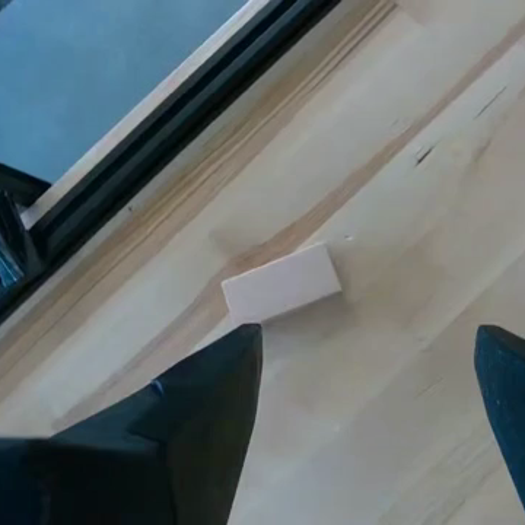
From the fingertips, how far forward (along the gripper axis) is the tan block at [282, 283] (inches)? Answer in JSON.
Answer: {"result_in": 5.4}
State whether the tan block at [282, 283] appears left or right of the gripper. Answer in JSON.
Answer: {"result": "left"}
